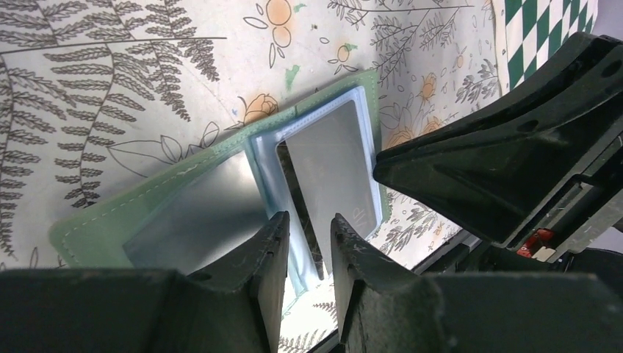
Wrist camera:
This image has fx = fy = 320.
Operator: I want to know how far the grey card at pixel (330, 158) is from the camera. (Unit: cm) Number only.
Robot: 16.1
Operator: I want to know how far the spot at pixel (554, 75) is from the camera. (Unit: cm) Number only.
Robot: 14.9
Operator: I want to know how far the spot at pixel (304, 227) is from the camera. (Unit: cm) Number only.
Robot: 16.0
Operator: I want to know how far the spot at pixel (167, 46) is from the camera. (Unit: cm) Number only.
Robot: 10.9
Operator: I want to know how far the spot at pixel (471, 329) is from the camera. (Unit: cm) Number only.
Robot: 3.0
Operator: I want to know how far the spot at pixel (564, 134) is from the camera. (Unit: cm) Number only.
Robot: 13.4
